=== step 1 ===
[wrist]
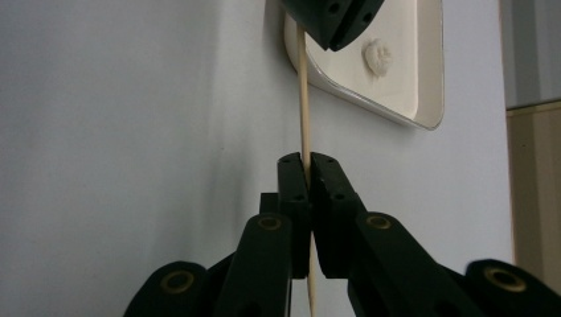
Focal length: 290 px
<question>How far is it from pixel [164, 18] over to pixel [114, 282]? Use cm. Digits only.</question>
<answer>9.6</answer>
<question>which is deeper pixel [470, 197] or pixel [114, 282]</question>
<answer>pixel [470, 197]</answer>
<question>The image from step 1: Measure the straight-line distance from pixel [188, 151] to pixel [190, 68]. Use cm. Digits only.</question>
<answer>3.3</answer>
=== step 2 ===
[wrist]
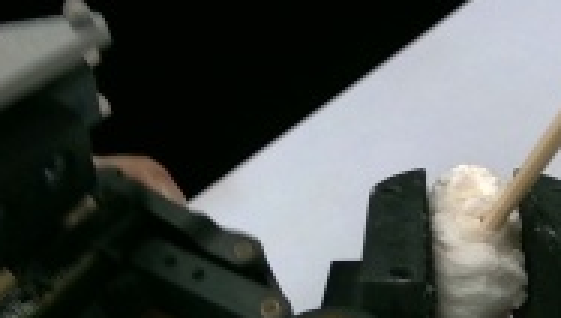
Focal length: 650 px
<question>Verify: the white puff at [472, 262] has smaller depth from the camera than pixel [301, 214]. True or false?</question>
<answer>True.</answer>
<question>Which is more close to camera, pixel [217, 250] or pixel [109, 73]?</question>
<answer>pixel [217, 250]</answer>
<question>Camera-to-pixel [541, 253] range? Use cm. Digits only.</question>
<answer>8.3</answer>
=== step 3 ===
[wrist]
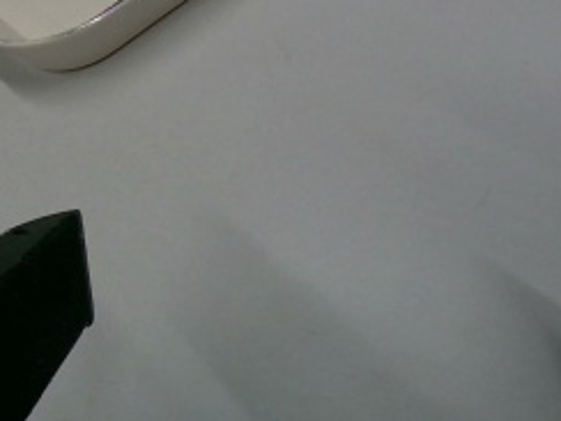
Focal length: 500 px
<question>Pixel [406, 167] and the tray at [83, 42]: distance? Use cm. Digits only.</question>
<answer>11.1</answer>
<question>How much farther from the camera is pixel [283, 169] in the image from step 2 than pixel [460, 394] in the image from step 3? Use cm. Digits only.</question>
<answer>34.7</answer>
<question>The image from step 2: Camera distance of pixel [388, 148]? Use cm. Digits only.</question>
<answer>38.3</answer>
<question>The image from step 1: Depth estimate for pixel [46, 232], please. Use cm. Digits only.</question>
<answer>8.2</answer>
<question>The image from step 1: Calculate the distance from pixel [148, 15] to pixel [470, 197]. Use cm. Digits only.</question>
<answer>30.9</answer>
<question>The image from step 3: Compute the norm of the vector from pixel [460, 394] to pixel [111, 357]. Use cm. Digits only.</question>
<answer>7.7</answer>
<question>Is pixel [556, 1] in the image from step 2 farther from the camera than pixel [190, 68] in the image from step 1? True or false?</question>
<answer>True.</answer>
